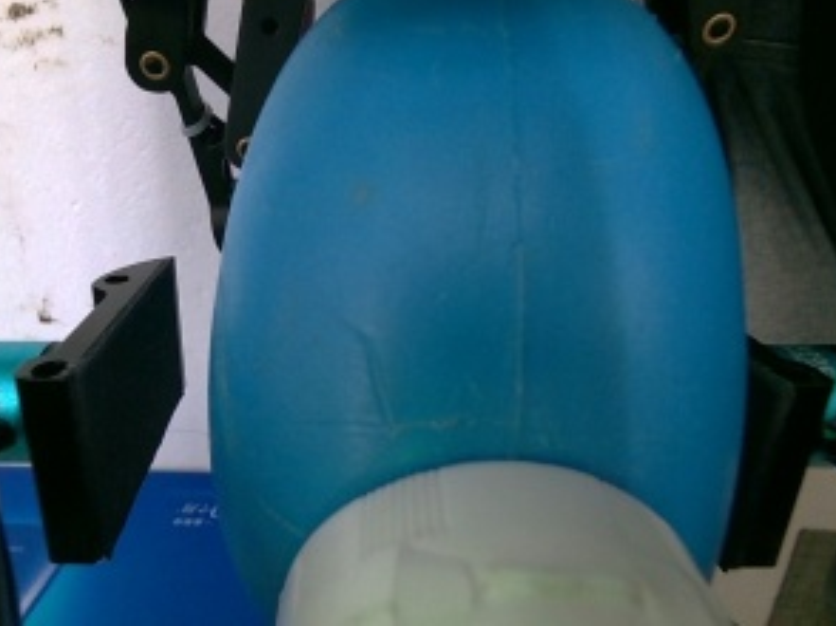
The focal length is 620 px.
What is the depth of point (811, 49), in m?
0.307
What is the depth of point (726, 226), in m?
0.065
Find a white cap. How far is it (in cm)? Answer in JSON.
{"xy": [490, 544], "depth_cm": 4.9}
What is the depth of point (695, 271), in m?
0.062
